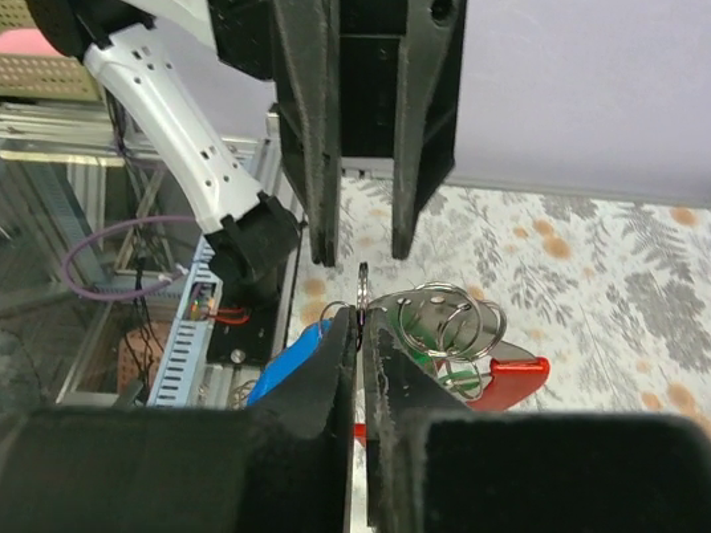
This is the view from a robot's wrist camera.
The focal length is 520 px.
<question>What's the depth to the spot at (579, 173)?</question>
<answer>roughly 847 millimeters</answer>
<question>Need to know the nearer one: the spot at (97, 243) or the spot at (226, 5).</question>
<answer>the spot at (226, 5)</answer>
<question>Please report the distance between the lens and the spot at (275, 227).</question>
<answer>roughly 531 millimeters</answer>
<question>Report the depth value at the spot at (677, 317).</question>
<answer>roughly 663 millimeters</answer>
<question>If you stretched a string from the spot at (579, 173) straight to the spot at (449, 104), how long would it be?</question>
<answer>roughly 741 millimeters</answer>
